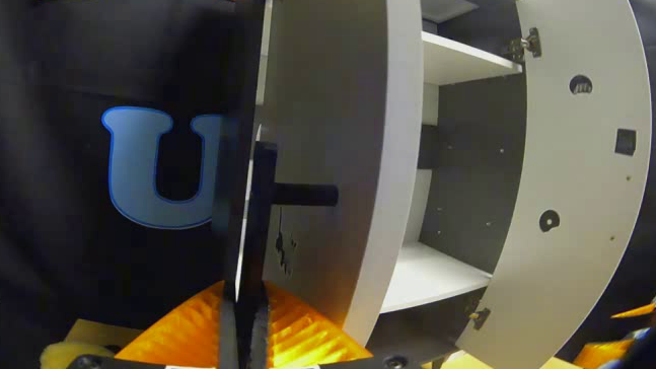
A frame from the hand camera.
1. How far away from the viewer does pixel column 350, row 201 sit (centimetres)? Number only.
12.7
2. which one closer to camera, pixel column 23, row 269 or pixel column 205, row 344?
pixel column 205, row 344
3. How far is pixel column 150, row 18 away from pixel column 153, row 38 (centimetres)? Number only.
4.7
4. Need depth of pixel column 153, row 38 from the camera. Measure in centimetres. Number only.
47.4
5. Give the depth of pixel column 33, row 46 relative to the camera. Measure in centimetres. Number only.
35.9
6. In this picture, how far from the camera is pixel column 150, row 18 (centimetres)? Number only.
46.1
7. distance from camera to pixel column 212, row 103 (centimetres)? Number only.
55.6
